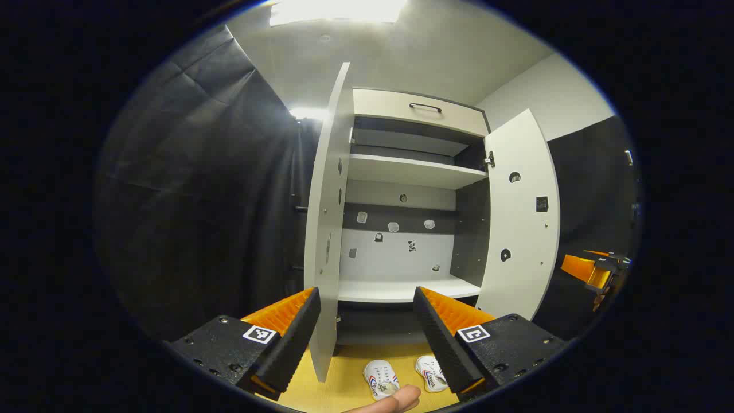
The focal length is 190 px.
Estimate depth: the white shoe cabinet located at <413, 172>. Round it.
approximately 23 in

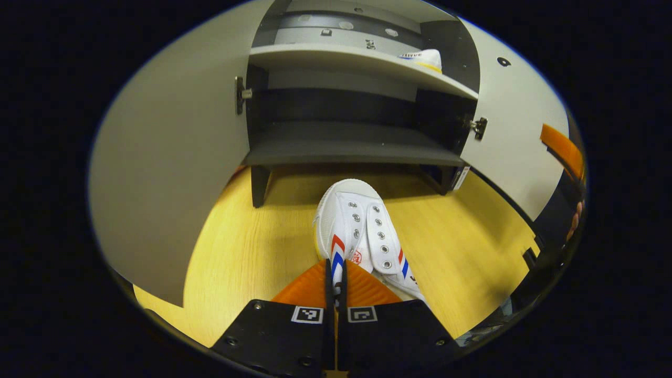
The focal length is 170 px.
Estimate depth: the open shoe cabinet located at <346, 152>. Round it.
approximately 9 in

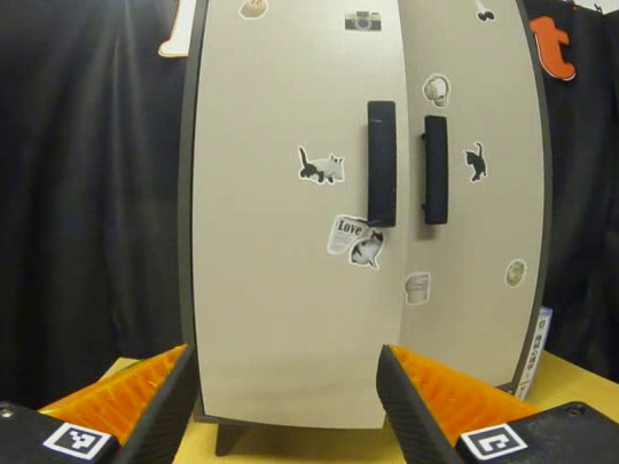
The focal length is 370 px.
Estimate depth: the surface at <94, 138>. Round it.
approximately 27 in

